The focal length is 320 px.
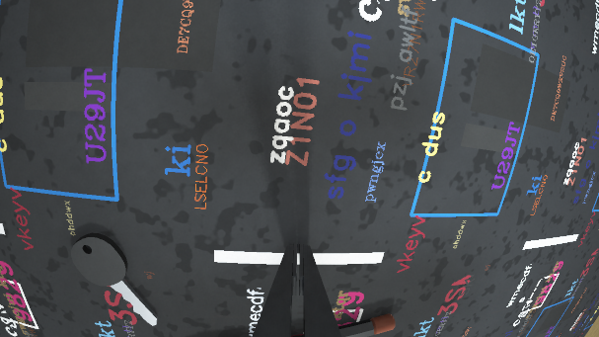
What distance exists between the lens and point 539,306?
17.8 centimetres

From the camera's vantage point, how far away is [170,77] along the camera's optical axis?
0.088 m

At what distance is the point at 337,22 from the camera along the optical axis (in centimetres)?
9.1

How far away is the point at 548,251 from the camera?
154 millimetres

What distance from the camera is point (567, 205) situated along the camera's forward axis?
5.67 inches

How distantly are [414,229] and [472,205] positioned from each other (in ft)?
0.096

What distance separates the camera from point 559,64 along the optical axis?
0.363ft

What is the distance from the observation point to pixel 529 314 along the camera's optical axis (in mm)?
178

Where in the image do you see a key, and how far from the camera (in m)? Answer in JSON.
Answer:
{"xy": [108, 270], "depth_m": 0.103}

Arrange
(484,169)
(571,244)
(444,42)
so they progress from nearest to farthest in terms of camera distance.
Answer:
(444,42) < (484,169) < (571,244)

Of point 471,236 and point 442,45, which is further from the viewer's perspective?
point 471,236

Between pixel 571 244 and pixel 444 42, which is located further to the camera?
pixel 571 244

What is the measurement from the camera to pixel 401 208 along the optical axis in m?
0.118

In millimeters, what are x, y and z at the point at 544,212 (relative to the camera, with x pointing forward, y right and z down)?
(140, 133, 25)

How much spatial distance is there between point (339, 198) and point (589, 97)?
5.90 inches

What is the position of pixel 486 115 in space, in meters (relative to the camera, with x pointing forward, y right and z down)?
(0.112, 0.073, -0.021)

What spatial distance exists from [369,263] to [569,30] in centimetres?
14.5

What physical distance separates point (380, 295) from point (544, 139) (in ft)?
0.351
